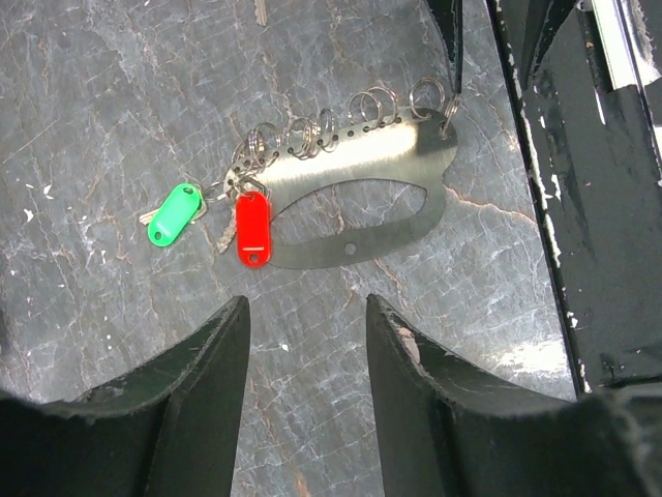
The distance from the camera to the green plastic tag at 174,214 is 30.2cm.
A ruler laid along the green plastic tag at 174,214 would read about 5.0cm.
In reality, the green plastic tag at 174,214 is 2.3cm wide.
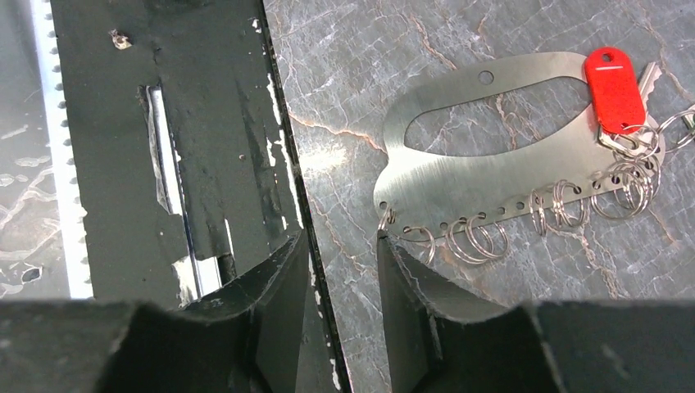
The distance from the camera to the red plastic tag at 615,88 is 17.9cm.
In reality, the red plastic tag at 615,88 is 2.2cm wide.
